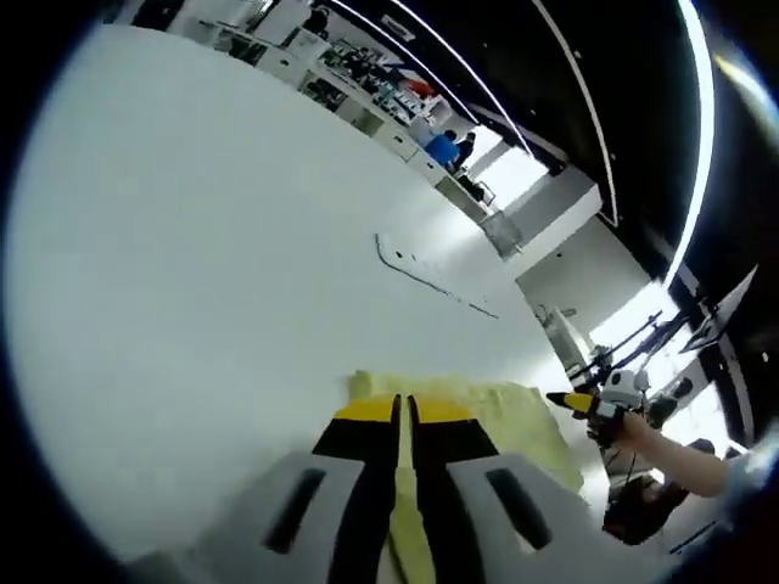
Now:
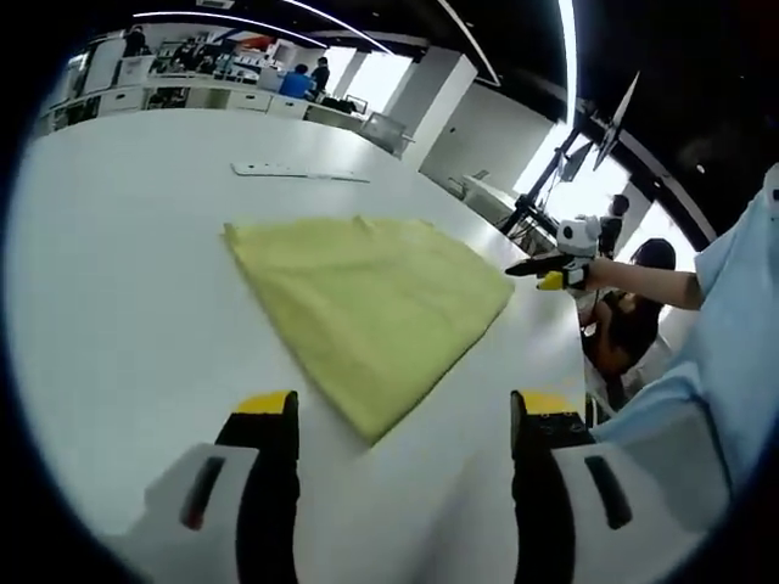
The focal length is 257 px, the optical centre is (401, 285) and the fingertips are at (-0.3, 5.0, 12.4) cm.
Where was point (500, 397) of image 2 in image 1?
out of view
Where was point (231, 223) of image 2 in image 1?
[367, 370]
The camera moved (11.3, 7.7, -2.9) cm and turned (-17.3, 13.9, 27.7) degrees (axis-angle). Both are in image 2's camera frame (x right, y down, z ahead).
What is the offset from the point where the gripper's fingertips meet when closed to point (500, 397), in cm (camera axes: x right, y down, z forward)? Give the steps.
Match in image 1: out of view, so can't triangulate
Depth ≈ 21.3 cm
Right of the camera ≈ 9.3 cm
Down from the camera ≈ 10.5 cm
Offset = (right, down, depth) − fingertips = (9.3, 10.5, 21.3) − (-0.3, 5.0, 12.4) = (9.6, 5.5, 8.9) cm
Is that point where the fingertips would close? no
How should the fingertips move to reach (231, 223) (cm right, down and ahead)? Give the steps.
Match in image 1: (367, 370)
Lens distortion: too large to triangulate
Depth ≈ 21.1 cm
Right of the camera ≈ -17.1 cm
Down from the camera ≈ -6.3 cm
Offset = (right, down, depth) − fingertips = (-17.1, -6.3, 21.1) − (-0.3, 5.0, 12.4) = (-16.8, -11.3, 8.7) cm
Is that point where the fingertips would close? no
